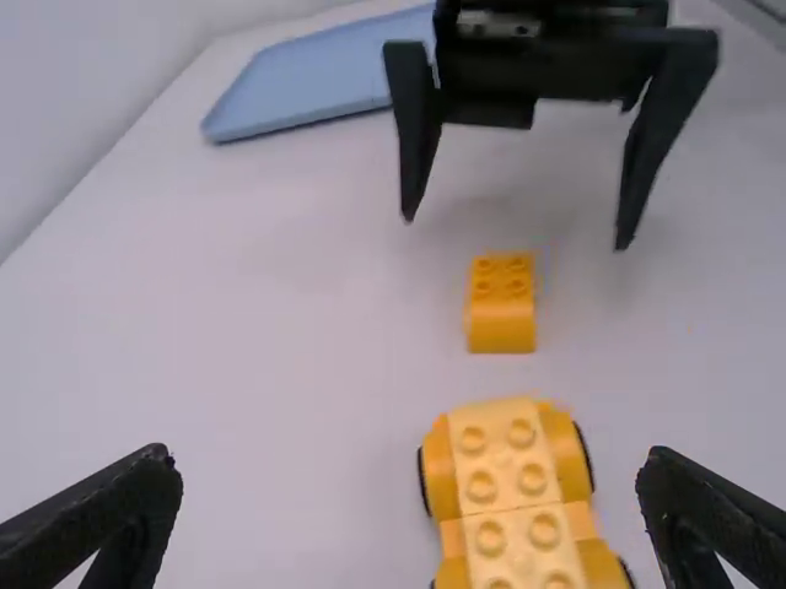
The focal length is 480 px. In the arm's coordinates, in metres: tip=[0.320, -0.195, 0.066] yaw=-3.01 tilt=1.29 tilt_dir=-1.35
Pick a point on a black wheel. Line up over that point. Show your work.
Black wheel: at (591, 475)
Spot straight below the gripper: (469, 574)
Gap right in the picture ≈ 0.043 m
Gap up in the picture ≈ 0.038 m
Picture right, in the arm's axes = (cos(yaw), sin(yaw)) = (cos(-3.01), sin(-3.01)) = (-0.991, -0.131)
Picture up, in the arm's axes = (-sin(yaw), cos(yaw)) = (0.131, -0.991)
Move = gap right × picture right + gap up × picture up = 0.043 × (-0.991, -0.131) + 0.038 × (0.131, -0.991) = (-0.038, -0.043) m
New position = tip + move = (0.320, -0.195) + (-0.038, -0.043) = (0.282, -0.238) m
Length of the move = √((-0.038)² + (-0.043)²) = 0.057 m
Lined up to begin with (within 0.02 m)? 0.057 ≥ 0.02, so no
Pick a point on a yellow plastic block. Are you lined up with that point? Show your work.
Yellow plastic block: at (500, 300)
Spot straight below the gripper: (469, 574)
Gap right in the picture ≈ 0.024 m
Gap up in the picture ≈ 0.123 m
Picture right, in the arm's axes = (cos(yaw), sin(yaw)) = (cos(-3.01), sin(-3.01)) = (-0.991, -0.131)
Picture up, in the arm's axes = (-sin(yaw), cos(yaw)) = (0.131, -0.991)
Move = gap right × picture right + gap up × picture up = 0.024 × (-0.991, -0.131) + 0.123 × (0.131, -0.991) = (-0.008, -0.125) m
New position = tip + move = (0.320, -0.195) + (-0.008, -0.125) = (0.312, -0.320) m
Length of the move = √((-0.008)² + (-0.125)²) = 0.125 m
Lined up (within 0.02 m)? 0.125 ≥ 0.02, so no
